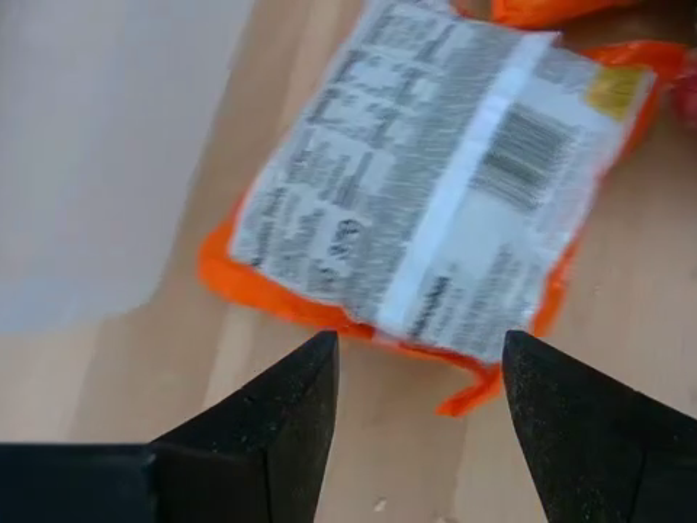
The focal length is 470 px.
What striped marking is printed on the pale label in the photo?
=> There is a barcode made of dark parallel lines.
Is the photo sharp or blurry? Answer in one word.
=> Blurry
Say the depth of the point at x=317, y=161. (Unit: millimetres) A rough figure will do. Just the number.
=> 144
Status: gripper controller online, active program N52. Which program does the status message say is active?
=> Program N52
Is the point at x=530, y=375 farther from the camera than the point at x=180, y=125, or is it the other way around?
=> point at x=180, y=125
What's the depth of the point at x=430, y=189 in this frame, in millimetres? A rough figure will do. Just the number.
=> 132
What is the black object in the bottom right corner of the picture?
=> It is one of the gripper's fingers.
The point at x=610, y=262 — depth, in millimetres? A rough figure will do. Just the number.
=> 165
